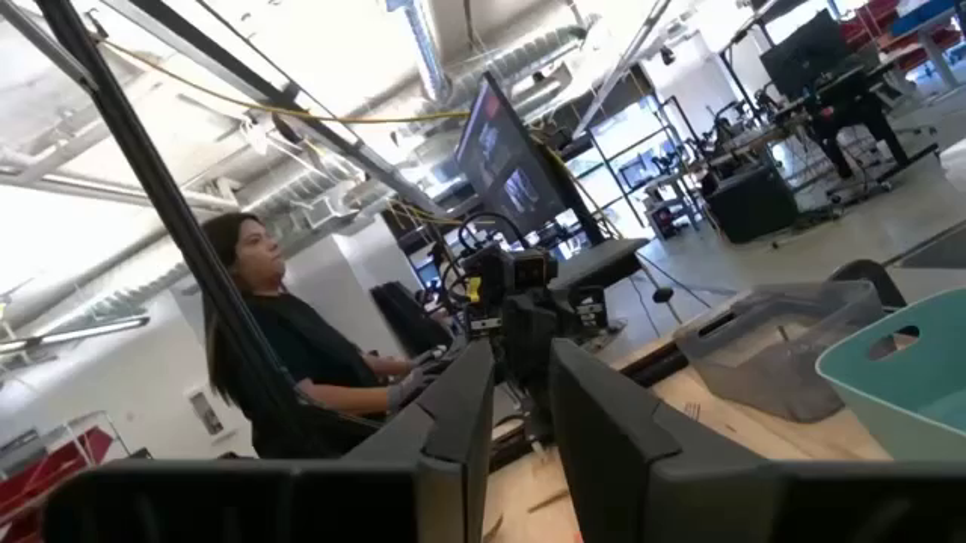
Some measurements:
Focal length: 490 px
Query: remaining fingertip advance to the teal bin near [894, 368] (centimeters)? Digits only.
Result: 24.4
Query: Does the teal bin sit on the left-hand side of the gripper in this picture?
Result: No
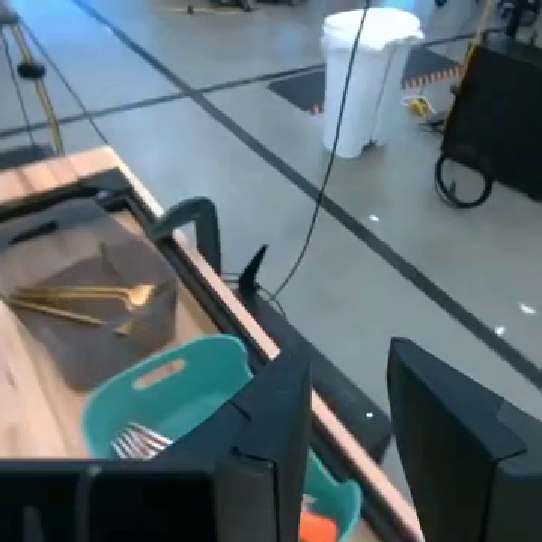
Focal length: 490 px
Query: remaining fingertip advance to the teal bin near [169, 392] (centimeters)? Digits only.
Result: 28.0
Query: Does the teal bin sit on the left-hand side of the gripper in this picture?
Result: Yes
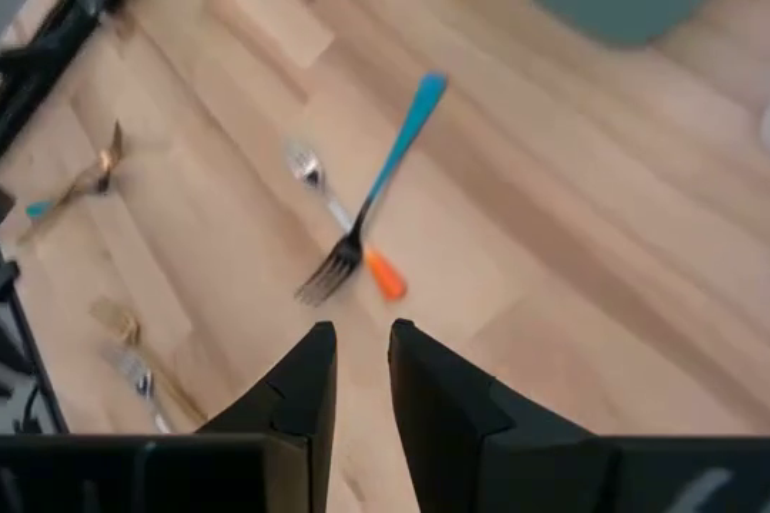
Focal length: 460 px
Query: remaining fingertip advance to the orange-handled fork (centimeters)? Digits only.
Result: 30.7
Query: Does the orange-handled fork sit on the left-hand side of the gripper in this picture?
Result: Yes
